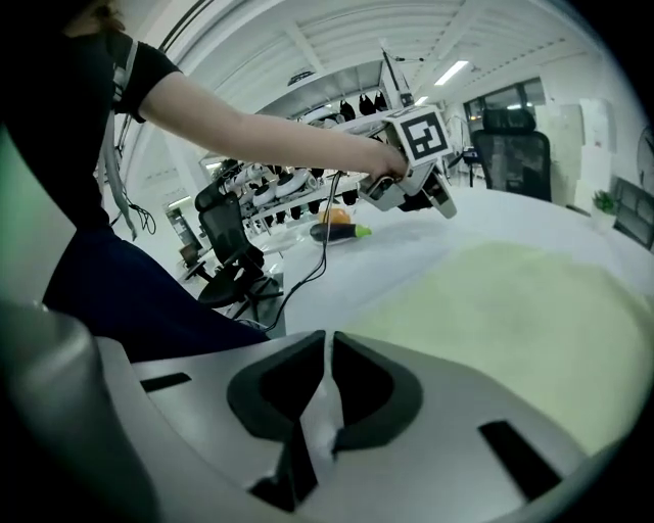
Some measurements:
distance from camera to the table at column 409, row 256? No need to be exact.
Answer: Maybe 9 inches.
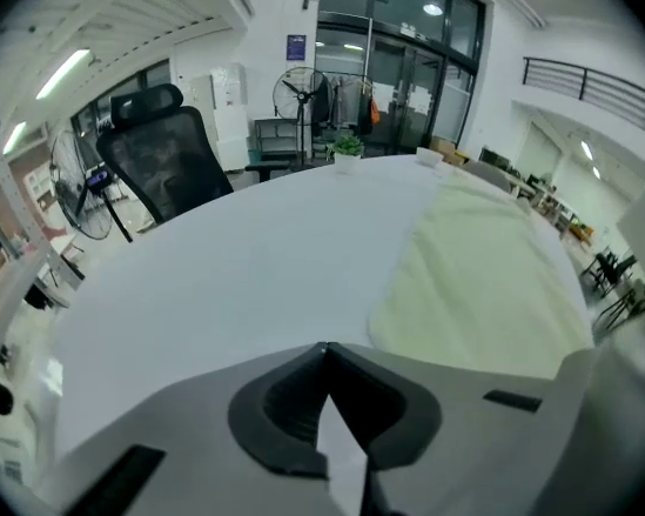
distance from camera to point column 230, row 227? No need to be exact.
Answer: Maybe 9 inches.
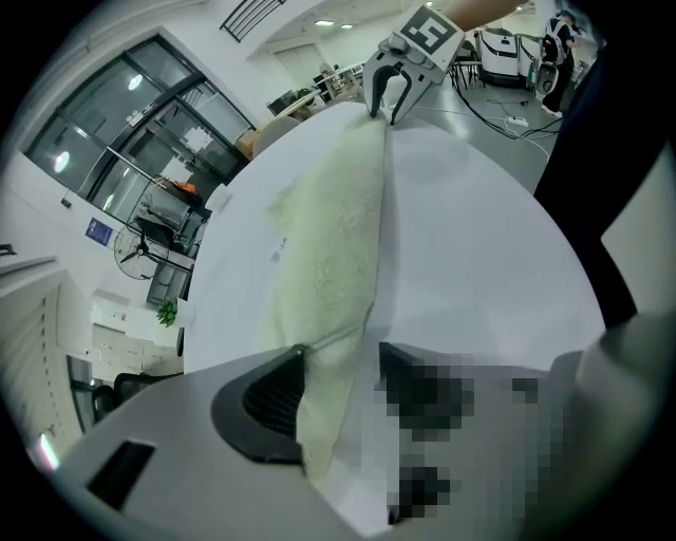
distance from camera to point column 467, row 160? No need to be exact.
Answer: Maybe 5 inches.
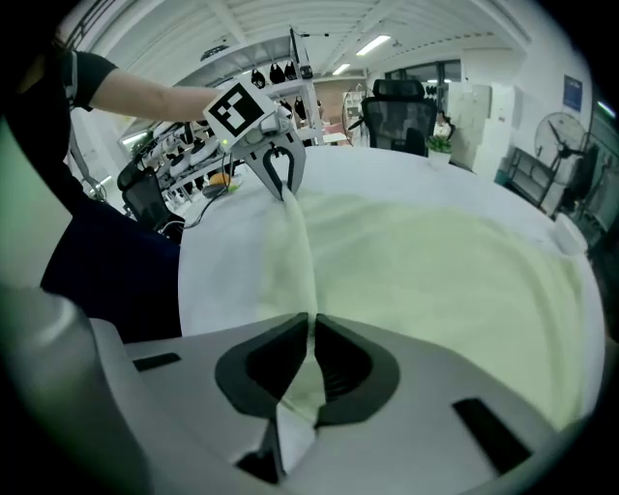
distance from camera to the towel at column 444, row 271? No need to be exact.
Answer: Maybe 5 inches.
